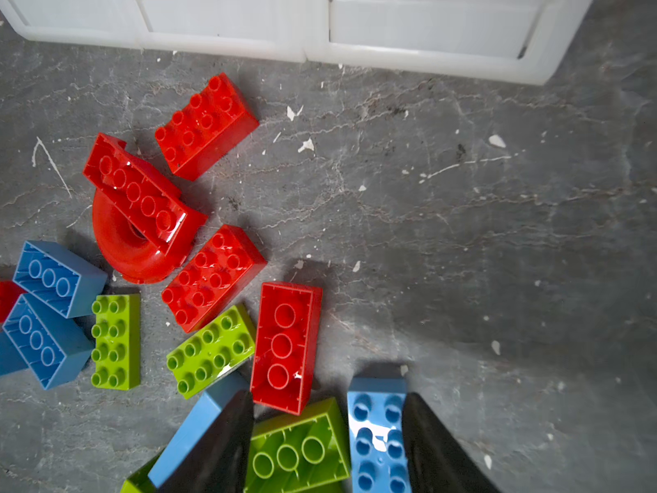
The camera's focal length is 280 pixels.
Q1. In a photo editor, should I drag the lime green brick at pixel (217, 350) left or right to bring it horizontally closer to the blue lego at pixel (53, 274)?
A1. left

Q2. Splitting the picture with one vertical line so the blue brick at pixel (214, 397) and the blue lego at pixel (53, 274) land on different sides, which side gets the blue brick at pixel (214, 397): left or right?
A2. right

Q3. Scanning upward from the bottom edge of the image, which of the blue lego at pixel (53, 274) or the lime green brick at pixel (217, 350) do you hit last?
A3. the blue lego

